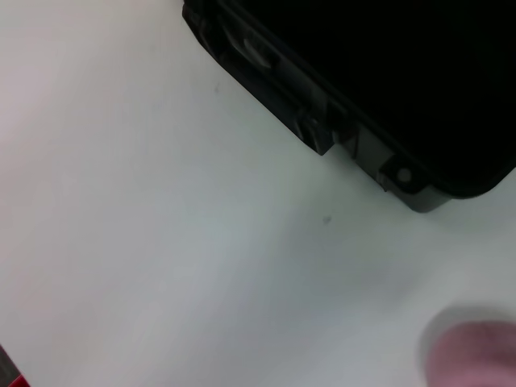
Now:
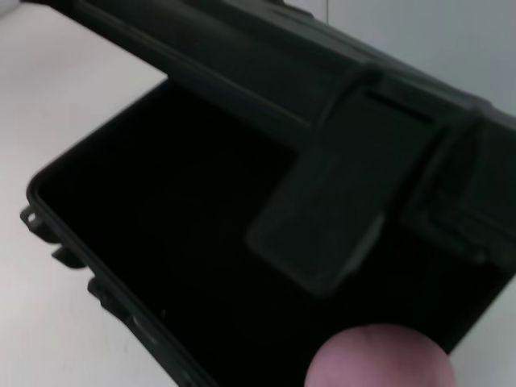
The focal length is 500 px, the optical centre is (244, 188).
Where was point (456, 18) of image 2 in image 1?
out of view
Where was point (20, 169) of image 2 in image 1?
out of view
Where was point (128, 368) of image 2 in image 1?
[223, 108]
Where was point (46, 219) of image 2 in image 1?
out of view
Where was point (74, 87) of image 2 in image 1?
out of view
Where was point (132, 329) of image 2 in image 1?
[228, 66]
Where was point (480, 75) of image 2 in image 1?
out of view
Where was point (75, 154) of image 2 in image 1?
out of view
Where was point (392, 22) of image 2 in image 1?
out of view
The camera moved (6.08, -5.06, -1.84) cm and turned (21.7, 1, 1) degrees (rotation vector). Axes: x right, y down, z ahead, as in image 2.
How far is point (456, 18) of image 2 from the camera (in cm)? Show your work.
Same point in image 1: out of view, so can't triangulate
Estimated depth ≈ 43.1 cm
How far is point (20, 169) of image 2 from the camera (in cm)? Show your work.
Same point in image 1: out of view, so can't triangulate
Estimated depth ≈ 49.3 cm
